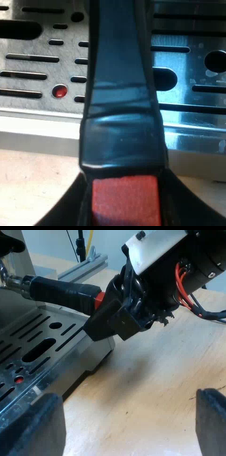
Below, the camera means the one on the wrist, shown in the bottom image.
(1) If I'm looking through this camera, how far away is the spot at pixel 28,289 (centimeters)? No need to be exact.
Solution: 30 centimeters.
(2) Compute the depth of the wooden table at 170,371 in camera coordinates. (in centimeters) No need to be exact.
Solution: 42 centimeters.
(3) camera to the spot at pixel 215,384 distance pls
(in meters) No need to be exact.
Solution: 0.39 meters.
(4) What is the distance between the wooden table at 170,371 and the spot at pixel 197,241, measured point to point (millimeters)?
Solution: 229 millimeters.
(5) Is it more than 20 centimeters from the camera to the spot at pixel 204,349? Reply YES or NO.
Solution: YES.
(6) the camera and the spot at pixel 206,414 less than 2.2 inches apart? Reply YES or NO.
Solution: NO.
